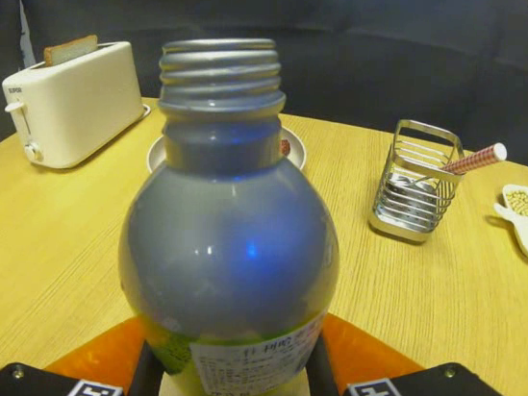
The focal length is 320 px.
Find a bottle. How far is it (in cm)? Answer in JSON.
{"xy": [229, 243], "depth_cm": 7.0}
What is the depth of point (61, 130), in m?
0.38
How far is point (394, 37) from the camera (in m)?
0.48
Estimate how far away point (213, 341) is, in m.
0.07
